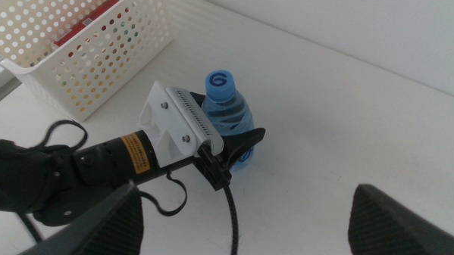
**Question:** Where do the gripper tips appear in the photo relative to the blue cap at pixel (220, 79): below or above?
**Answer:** below

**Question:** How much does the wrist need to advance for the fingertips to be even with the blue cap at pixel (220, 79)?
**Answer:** 25 cm

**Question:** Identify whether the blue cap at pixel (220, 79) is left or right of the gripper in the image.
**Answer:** left

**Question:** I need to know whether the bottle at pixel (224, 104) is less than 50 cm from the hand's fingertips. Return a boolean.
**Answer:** true

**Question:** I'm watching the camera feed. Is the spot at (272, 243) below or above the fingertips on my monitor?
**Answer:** below

